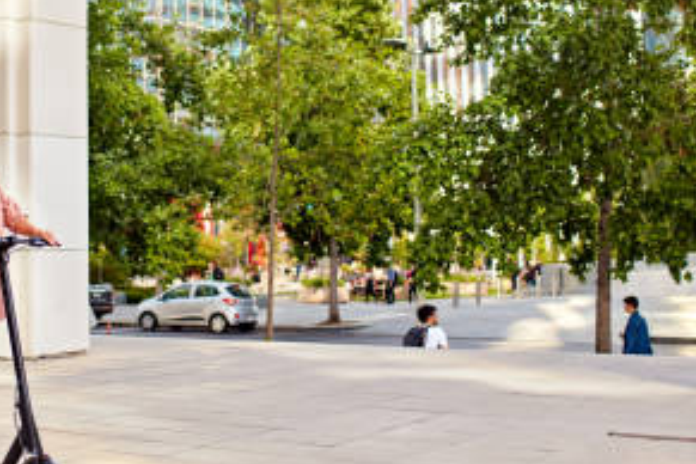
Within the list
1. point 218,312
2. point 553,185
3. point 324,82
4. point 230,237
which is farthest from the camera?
point 230,237

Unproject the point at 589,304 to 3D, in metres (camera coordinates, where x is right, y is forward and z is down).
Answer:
(8.45, 46.70, 2.53)

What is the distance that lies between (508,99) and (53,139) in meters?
7.35

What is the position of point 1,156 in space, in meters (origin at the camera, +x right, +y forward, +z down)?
(-3.90, 14.08, -0.84)

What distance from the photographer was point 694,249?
20.1 m

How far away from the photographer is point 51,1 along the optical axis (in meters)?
14.3

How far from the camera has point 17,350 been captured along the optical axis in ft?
20.4

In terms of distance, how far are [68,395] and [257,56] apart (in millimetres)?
15100

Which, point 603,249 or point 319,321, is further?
point 319,321

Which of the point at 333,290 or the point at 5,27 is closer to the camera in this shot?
the point at 5,27

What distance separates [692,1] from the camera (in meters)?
19.1

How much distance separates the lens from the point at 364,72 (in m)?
28.2

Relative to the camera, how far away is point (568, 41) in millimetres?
18178

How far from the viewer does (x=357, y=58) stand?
2946cm

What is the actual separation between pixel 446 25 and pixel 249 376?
8624 mm

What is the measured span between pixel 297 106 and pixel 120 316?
16552mm

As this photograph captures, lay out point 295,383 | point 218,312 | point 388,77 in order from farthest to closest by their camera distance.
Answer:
point 218,312 > point 388,77 > point 295,383

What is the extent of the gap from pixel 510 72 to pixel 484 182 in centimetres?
188

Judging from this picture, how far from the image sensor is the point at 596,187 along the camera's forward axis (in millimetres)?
19193

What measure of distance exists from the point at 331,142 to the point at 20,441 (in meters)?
21.6

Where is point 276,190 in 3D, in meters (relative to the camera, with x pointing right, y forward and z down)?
(-1.49, 26.57, -0.87)

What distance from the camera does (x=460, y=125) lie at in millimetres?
19301

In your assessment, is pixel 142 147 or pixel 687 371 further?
pixel 142 147
